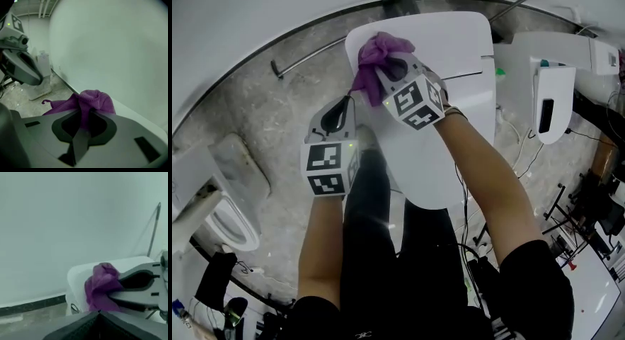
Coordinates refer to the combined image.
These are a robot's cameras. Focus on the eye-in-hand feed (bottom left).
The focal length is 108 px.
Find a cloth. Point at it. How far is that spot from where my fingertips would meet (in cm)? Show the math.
Where the fingertips would meet: at (103, 306), depth ~ 11.0 cm
Cloth: at (101, 285), depth ~ 18.8 cm
Ahead = object depth - fingertip depth = 18.8 - 11.0 = 7.8 cm
Right of the fingertips ~ 0.2 cm
Down from the fingertips ~ -0.2 cm
Straight-line distance = sqrt(ahead**2 + right**2 + down**2) = sqrt(7.8**2 + 0.2**2 + (-0.2)**2) = 7.8 cm
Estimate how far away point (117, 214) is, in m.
0.612
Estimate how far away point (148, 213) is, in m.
0.718
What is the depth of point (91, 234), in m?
0.611
